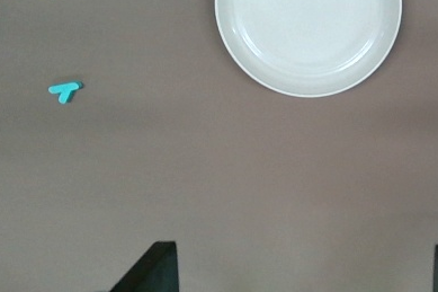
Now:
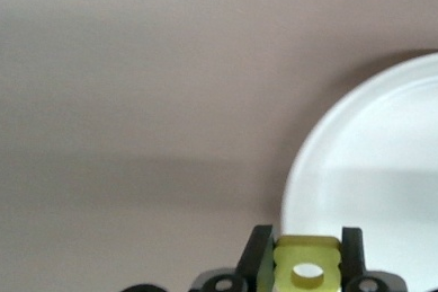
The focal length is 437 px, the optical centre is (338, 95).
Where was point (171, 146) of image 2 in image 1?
out of view
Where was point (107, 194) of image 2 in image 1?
[120, 5]
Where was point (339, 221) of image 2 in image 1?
[248, 15]
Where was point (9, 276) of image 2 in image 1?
[68, 58]
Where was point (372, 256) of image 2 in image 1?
[268, 37]
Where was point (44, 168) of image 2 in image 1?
out of view
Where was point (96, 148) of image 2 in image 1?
out of view
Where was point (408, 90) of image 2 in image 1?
out of view
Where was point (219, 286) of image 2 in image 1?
on the gripper
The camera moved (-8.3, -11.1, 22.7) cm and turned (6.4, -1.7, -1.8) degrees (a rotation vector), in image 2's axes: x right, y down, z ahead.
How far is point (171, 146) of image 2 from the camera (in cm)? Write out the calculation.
In image 1: out of view, so can't triangulate
Depth ≈ 25.3 cm
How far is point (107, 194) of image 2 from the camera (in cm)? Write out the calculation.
In image 1: (120, 5)
Lens distortion: small
Without the rotation = (120, 5) rotated by (-6.4, 1.7, 1.8) degrees = (142, 49)
Parallax in y = 49 − 194 = -145 px
Pixels from centre = 49 − 95 = -46 px
Depth = (focal length × move down − pixels from centre × move ahead) / parallax = (437 × (-11.1) − (-46) × 22.7) / (-145) = (-4850.7 − (-1044.2)) / (-145) = -3806.5 / (-145) = 26.3 cm
